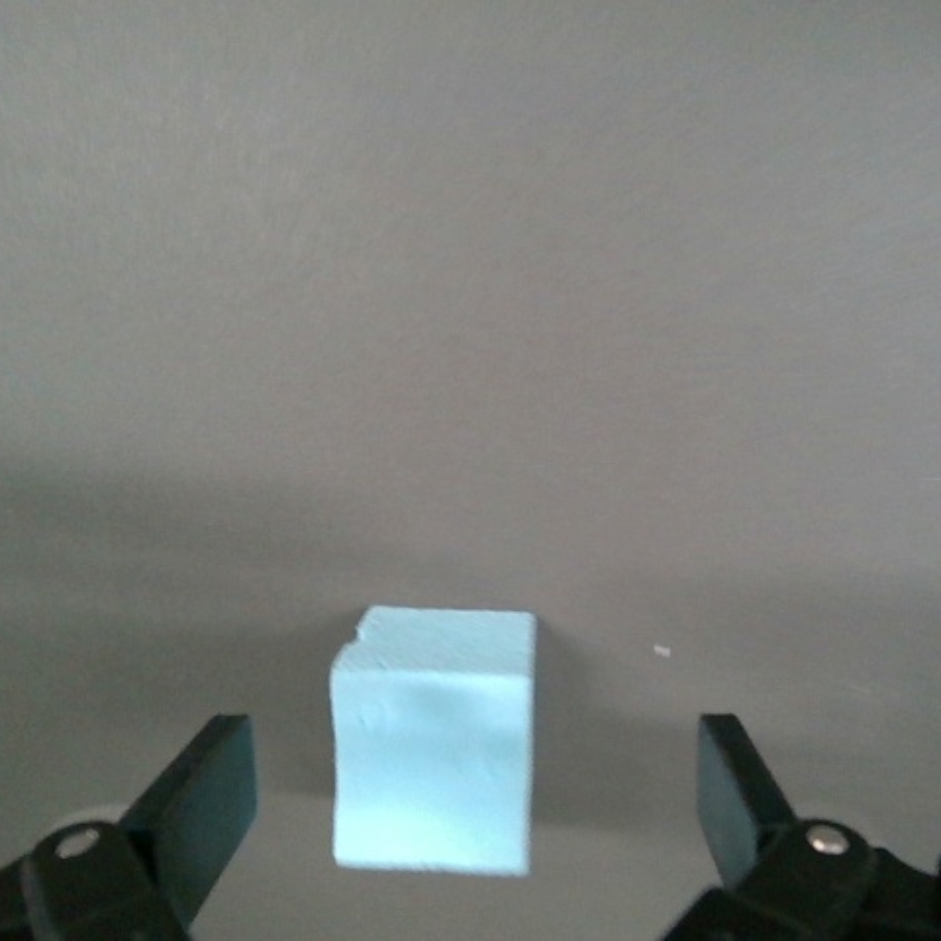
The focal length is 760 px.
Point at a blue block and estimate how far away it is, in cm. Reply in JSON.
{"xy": [434, 740], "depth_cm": 21.8}
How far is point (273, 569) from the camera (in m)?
0.274
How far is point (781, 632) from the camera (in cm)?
27.5
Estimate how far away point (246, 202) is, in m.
0.255
